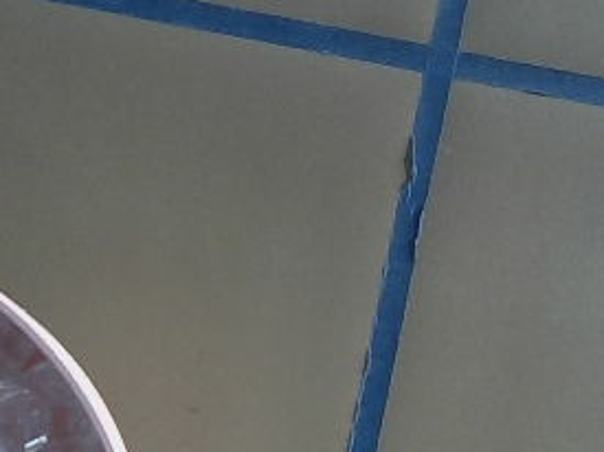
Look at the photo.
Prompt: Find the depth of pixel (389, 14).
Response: 370mm

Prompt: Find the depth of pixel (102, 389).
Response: 365mm

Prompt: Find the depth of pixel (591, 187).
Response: 362mm

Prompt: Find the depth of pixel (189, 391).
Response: 364mm

